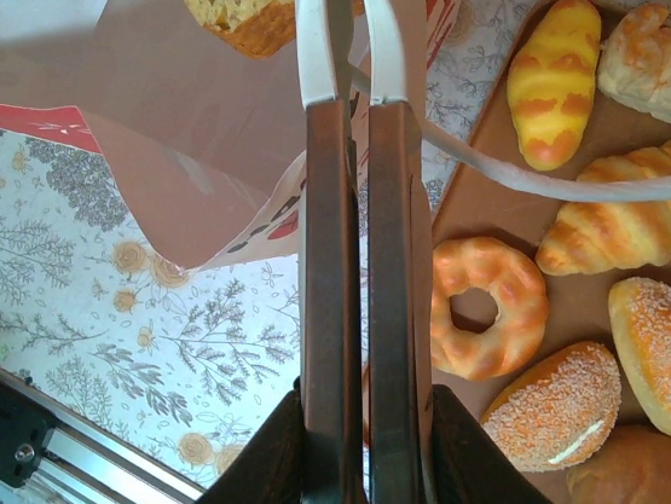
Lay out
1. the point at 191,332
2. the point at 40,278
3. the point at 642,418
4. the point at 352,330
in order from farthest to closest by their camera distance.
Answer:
the point at 40,278 > the point at 191,332 > the point at 642,418 > the point at 352,330

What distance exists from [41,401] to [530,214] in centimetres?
45.2

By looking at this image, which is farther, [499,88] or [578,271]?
[499,88]

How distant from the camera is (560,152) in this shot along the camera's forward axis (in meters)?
0.324

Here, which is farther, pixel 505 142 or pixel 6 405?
pixel 6 405

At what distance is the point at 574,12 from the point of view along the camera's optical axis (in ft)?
1.062

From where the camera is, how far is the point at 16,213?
1.446ft

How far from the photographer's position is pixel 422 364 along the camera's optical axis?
79 mm

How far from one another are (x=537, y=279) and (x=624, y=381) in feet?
0.336

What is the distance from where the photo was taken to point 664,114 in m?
0.320

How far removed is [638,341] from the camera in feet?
0.981

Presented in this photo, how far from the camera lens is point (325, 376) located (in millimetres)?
77

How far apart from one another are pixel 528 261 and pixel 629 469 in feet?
0.499

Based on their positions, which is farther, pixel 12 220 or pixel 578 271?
pixel 12 220

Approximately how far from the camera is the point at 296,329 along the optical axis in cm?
39.1

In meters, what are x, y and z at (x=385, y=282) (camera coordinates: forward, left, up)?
(0.080, -0.008, -0.005)

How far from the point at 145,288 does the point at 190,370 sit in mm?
81

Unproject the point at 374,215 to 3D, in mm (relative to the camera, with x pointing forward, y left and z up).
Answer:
(83, -7, 6)

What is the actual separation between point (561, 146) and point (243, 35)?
259 millimetres

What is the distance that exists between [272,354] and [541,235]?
234 millimetres

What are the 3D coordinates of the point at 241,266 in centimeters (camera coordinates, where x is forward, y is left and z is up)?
(40.1, 7.9, -1.2)

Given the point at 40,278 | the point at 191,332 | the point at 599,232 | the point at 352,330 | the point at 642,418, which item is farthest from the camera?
the point at 40,278

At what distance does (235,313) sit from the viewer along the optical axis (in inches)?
15.77
